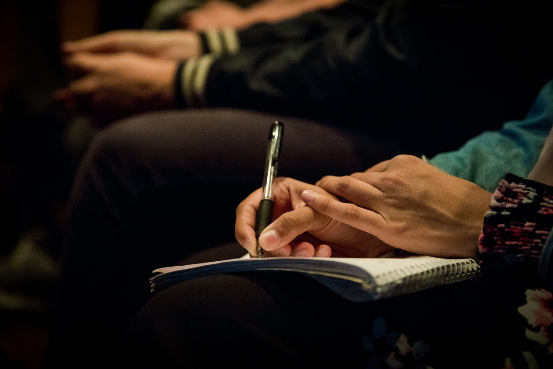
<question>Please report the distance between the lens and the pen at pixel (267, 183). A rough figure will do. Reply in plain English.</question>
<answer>0.54 metres.</answer>
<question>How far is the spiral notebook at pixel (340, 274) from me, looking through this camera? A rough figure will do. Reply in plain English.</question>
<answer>Maybe 0.41 metres.</answer>
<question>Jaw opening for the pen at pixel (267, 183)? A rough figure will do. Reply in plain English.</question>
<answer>I'd estimate 0.01 metres.</answer>
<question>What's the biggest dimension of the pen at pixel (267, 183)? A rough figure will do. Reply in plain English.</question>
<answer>Approximately 0.16 metres.</answer>
